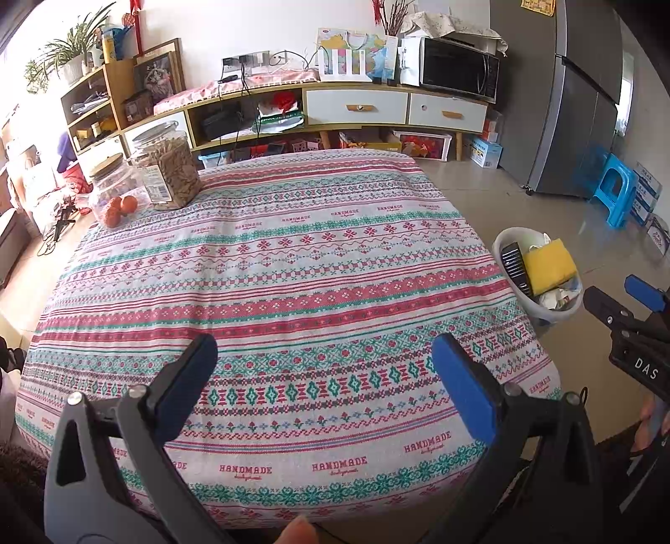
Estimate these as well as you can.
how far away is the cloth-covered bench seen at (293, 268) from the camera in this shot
29.8 centimetres
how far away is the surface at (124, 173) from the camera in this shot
35.5 centimetres
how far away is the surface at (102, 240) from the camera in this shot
35.9 centimetres
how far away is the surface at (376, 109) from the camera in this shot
101.3 centimetres
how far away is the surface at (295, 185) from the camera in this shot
43.1 centimetres
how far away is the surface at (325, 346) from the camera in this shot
22.7 centimetres
